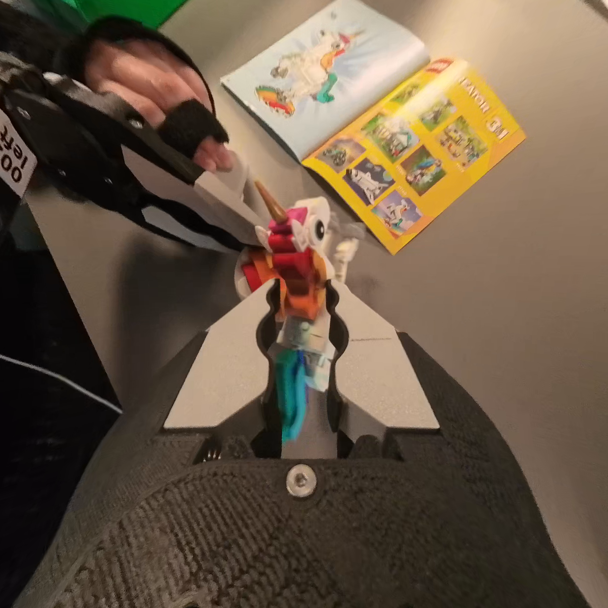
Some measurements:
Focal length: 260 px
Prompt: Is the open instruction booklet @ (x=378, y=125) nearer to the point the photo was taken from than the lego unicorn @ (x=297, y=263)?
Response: no

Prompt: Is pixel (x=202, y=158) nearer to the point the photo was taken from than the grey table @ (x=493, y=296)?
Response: yes

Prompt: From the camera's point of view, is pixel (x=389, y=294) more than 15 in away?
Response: no

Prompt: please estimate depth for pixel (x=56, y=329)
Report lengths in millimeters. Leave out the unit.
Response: 239

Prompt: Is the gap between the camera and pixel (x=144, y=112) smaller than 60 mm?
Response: no

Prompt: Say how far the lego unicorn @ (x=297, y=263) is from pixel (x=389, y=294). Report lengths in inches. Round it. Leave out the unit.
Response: 4

